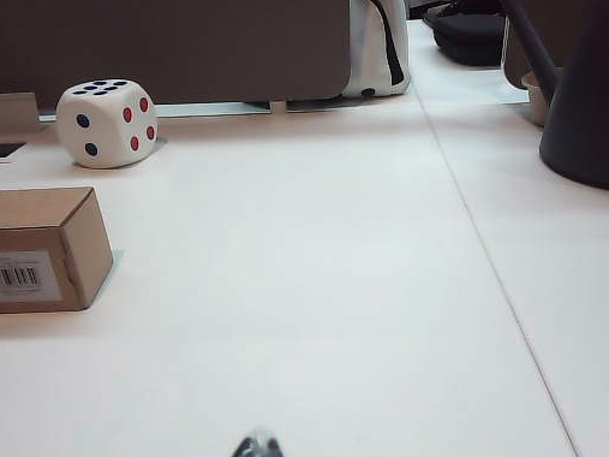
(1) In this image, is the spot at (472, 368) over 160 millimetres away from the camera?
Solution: yes
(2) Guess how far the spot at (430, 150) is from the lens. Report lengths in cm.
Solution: 61.2 centimetres
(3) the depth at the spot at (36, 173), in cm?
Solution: 61.8 centimetres
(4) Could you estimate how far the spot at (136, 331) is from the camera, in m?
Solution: 0.365 metres
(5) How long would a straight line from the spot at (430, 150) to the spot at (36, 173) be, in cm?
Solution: 44.2 centimetres
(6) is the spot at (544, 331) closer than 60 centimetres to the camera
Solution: yes
